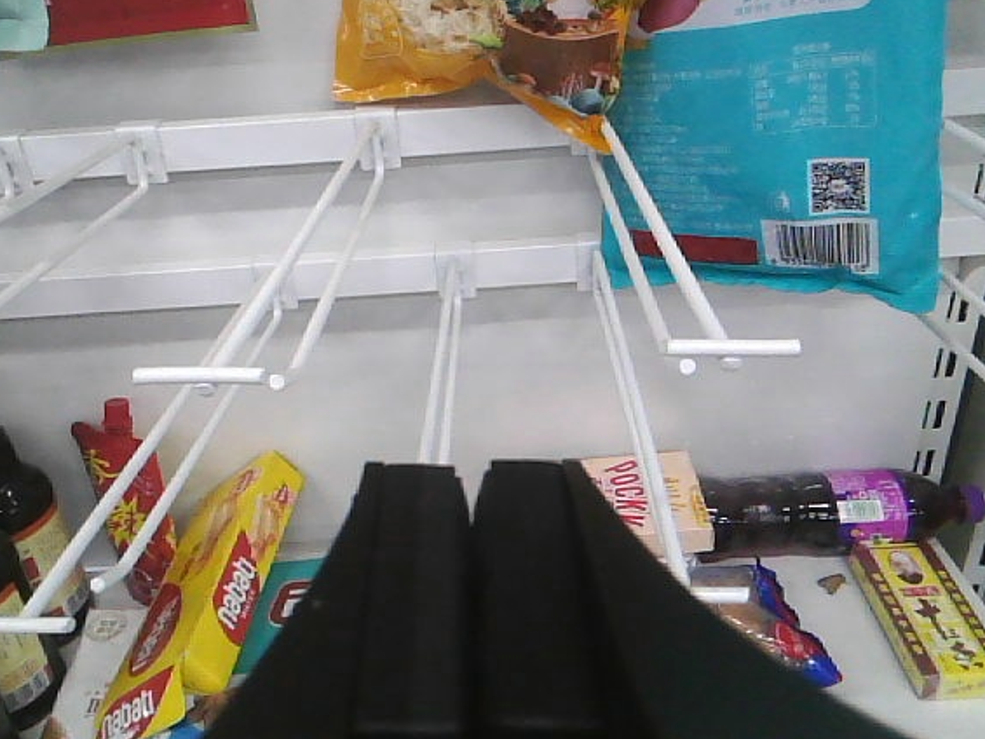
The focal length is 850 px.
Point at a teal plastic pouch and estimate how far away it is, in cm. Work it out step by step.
Position in the image: (776, 119)
Edge pixels: (620, 98), (940, 109)
Apparent size = √((940 − 620)² + (109 − 98)²) = 320 px
True size ≈ 15.7 cm
Distance from the camera = focal length × true size / apparent size = 850 × 15.7 / 320 = 41.7 cm
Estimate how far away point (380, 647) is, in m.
0.08
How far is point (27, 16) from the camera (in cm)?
47.1
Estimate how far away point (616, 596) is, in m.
0.08
